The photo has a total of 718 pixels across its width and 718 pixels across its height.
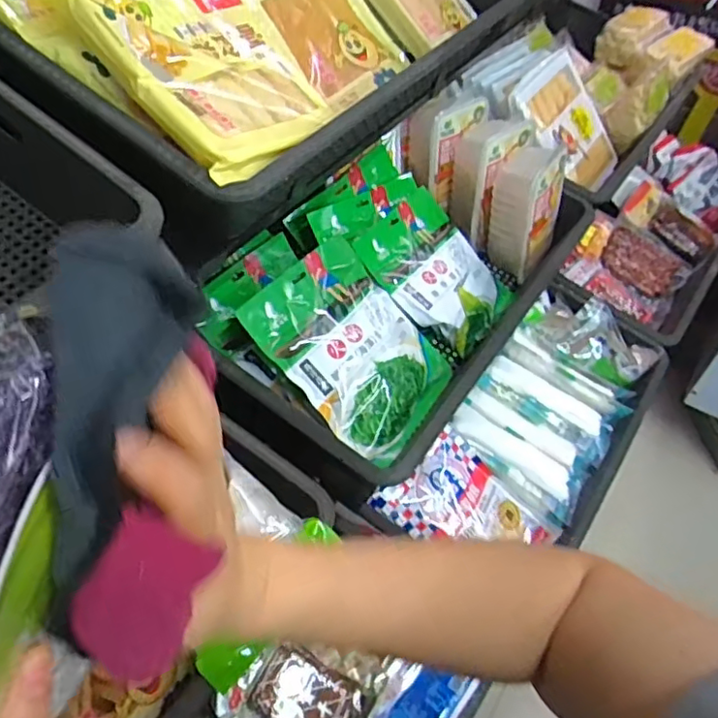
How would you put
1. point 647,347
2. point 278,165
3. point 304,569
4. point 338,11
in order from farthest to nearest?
point 647,347 → point 338,11 → point 278,165 → point 304,569

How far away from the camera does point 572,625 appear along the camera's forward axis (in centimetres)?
33.9

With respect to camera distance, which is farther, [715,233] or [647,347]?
[715,233]

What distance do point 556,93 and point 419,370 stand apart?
0.568 m

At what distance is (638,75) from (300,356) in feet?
2.836

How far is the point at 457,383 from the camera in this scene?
700 mm

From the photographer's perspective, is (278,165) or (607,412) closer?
(278,165)

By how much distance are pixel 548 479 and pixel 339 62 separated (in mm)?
662

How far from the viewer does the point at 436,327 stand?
821 millimetres

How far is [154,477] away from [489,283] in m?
0.750

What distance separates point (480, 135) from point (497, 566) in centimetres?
63.4

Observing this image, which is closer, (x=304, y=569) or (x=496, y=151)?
(x=304, y=569)

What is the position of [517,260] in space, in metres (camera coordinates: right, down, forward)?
(0.232, -0.145, 0.897)

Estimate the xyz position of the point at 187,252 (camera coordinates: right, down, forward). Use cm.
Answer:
(-16.5, -10.2, 58.7)

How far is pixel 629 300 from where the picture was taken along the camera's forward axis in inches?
49.19

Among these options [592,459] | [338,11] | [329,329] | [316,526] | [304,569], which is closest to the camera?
[304,569]

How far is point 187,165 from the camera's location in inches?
20.00

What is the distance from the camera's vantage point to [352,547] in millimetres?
336

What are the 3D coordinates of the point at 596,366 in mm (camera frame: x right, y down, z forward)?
(404, 13, 1046)

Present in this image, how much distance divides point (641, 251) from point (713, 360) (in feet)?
1.606

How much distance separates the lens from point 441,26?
2.624 feet

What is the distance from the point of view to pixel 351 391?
2.207 feet

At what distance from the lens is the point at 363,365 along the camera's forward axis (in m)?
0.681
